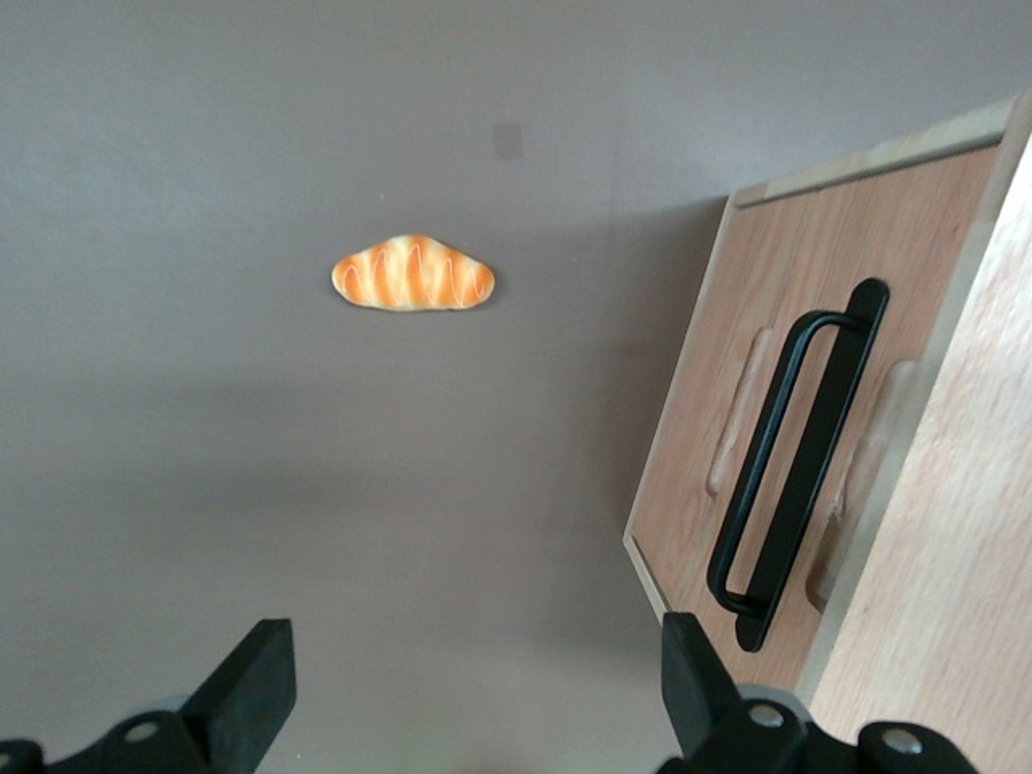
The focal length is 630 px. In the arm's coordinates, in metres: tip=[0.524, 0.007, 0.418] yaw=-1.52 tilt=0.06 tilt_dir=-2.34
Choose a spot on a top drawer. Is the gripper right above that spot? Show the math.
Top drawer: pixel (726, 357)
Spot straight below the gripper: (487, 359)
Error right in the picture ≈ 0.182 m
Error up in the picture ≈ 0.015 m
Picture right, in the arm's axes = (cos(yaw), sin(yaw)) = (cos(-1.52), sin(-1.52)) = (0.051, -0.999)
Picture up, in the arm's axes = (-sin(yaw), cos(yaw)) = (0.999, 0.051)
Move = error right · picture right + error up · picture up = 0.182 · (0.051, -0.999) + 0.015 · (0.999, 0.051) = (0.024, -0.181) m
Goal = tip + move = (0.524, 0.007) + (0.024, -0.181) = (0.548, -0.174) m
Length of the move = √(0.024² + (-0.181)²) = 0.183 m
Lined up (within 0.02 m)? 0.183 ≥ 0.02, so no
